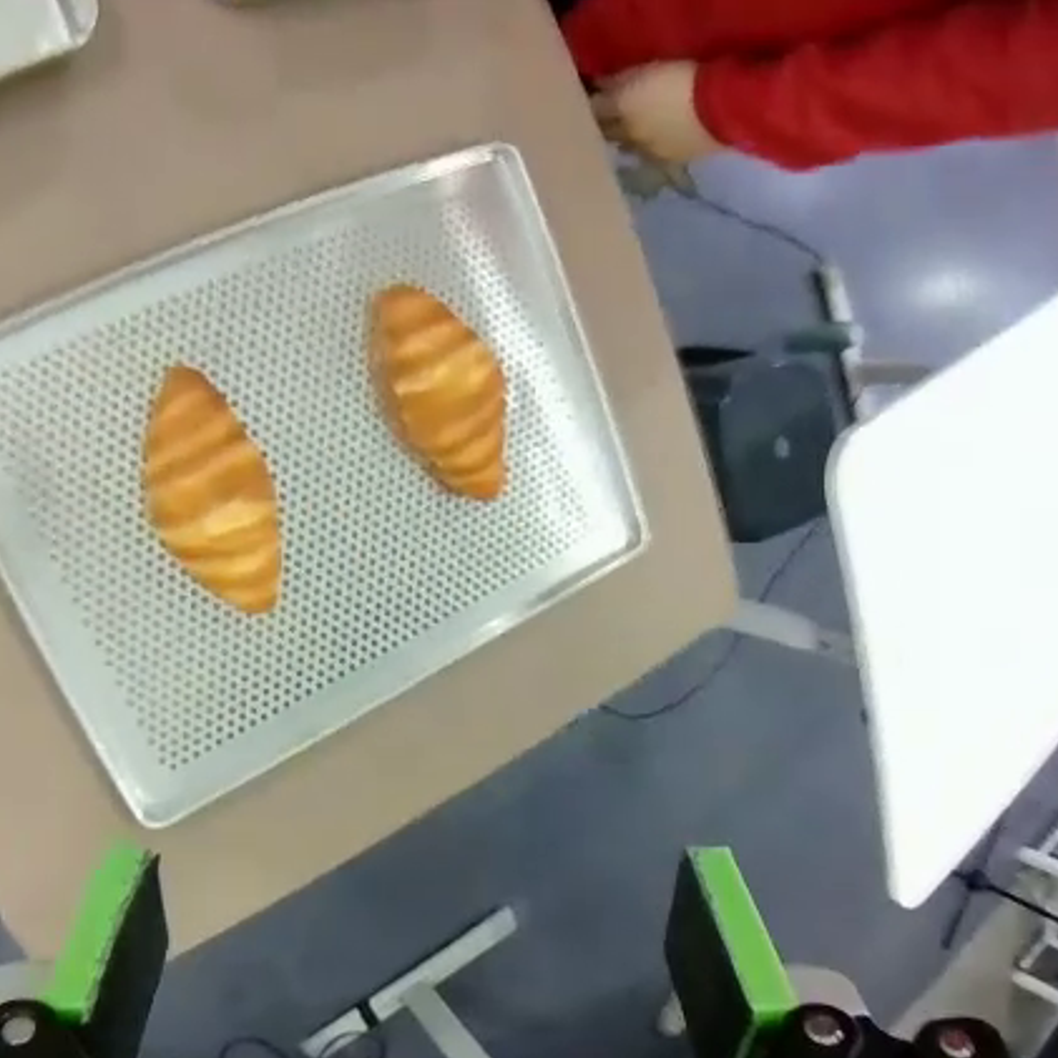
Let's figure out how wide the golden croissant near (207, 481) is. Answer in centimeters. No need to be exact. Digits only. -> 7
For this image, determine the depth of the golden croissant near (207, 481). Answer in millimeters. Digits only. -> 479
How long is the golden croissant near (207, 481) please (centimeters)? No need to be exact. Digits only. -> 13
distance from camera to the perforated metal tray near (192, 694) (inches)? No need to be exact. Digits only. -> 21
